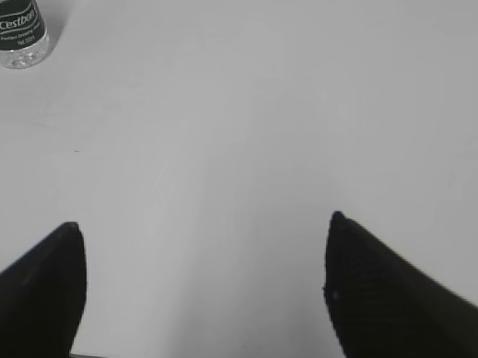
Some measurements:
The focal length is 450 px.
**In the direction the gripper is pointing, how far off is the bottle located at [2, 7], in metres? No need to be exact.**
0.32 m

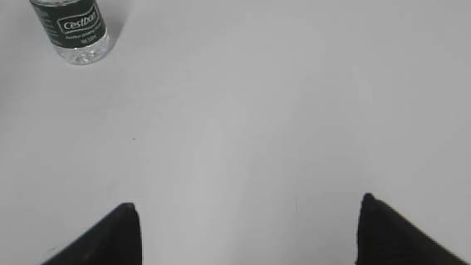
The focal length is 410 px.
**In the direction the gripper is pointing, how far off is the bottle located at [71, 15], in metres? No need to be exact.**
0.32 m

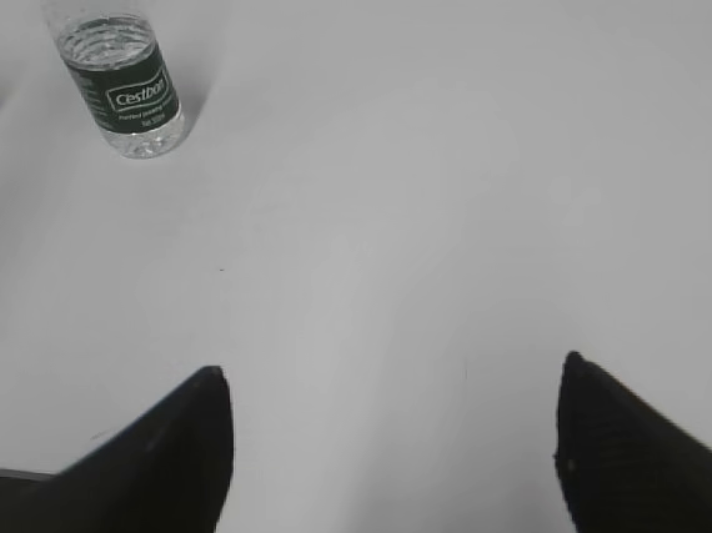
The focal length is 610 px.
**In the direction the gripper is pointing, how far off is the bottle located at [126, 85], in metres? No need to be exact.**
0.32 m

